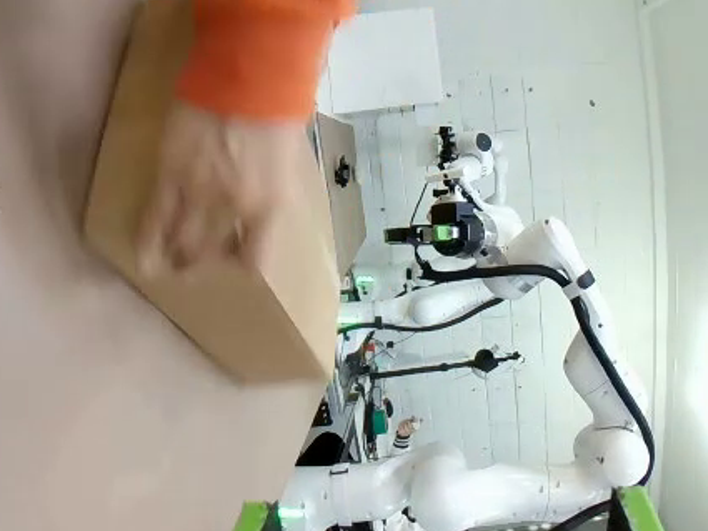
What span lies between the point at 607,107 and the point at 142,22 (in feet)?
10.009

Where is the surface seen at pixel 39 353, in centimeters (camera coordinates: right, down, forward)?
(-18.0, 4.6, 31.1)

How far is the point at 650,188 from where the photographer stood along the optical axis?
10.027 feet

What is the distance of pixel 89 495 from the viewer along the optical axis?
33.2cm

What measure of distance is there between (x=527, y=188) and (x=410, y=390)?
4.493 feet

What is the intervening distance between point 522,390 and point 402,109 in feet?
6.492

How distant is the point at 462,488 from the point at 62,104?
0.858 m

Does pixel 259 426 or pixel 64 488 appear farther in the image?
pixel 259 426

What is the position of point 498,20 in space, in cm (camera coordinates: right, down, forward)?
(75.5, -133.5, 302.3)

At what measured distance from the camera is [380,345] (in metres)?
2.873

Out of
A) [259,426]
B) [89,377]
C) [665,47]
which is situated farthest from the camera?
[665,47]

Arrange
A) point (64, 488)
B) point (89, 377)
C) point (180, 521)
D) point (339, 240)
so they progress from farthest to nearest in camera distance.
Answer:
point (339, 240) > point (180, 521) > point (89, 377) > point (64, 488)

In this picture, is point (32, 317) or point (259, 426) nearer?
point (32, 317)

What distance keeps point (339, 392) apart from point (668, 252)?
2110mm

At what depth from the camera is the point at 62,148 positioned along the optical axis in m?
0.357

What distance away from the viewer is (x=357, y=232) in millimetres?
2590

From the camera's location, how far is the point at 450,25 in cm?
308.4

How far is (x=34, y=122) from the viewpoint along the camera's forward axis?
0.326m

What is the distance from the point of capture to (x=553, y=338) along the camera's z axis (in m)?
3.379

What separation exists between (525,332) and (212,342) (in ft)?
10.103

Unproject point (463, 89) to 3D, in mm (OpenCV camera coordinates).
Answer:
(582, -967, 3159)

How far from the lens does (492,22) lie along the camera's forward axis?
3.032m

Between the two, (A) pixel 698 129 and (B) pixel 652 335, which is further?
(B) pixel 652 335
